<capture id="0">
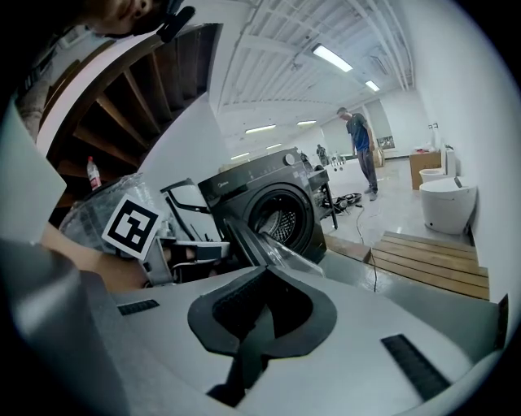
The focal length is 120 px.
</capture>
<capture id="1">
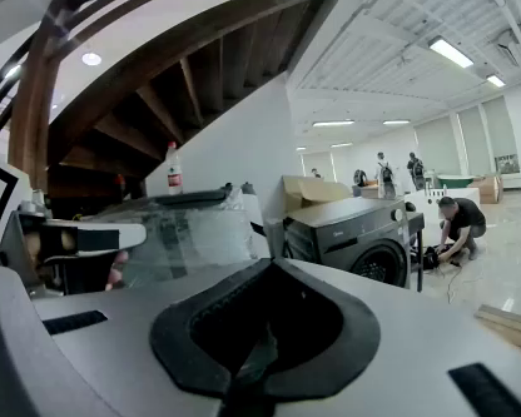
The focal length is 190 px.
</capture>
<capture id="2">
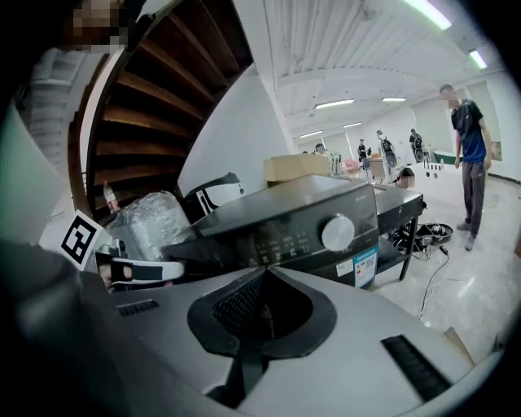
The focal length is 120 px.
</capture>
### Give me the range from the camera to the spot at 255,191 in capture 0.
Approximately 58.2 cm.

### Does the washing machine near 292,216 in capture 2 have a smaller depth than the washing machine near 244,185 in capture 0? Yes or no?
Yes.

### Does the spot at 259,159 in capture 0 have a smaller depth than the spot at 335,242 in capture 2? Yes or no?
No.

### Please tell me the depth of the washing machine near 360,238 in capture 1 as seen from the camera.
Approximately 82.7 cm.

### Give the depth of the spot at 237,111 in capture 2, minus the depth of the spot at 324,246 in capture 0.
45.2 cm.

